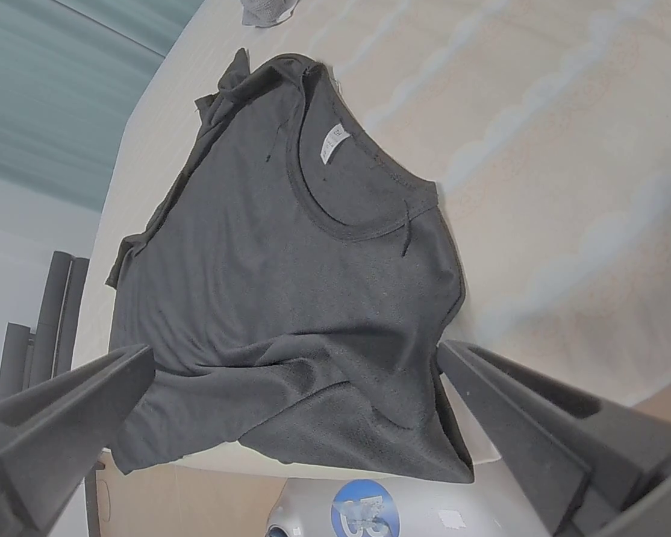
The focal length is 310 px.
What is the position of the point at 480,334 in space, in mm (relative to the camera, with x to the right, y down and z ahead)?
(68, 33, 146)

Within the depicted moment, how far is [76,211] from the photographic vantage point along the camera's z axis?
2044mm

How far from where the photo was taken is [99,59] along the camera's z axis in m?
1.134

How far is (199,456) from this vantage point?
0.283 meters

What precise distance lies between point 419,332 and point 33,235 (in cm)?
279.8

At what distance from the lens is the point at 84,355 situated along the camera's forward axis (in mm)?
695

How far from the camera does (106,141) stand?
162.6 centimetres

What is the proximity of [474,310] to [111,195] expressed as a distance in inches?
47.17

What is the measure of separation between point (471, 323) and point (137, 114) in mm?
1447

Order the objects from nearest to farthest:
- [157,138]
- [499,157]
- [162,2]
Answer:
[499,157]
[157,138]
[162,2]

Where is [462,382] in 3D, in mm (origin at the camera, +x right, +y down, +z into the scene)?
(38, 35, 93)

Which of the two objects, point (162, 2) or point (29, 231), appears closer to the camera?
point (162, 2)

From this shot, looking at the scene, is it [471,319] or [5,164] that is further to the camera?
[5,164]

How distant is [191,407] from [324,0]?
0.467m

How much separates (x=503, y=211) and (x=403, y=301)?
6.8cm

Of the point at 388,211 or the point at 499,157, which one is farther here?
the point at 388,211

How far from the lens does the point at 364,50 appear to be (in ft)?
0.737

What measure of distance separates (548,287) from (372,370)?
0.090 m

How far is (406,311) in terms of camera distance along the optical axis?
16.9 centimetres

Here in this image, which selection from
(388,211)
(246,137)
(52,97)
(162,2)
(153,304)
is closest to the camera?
(388,211)

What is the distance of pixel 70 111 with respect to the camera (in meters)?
1.330

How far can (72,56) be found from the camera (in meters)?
1.049

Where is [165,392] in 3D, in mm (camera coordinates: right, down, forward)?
(-187, 149, 323)
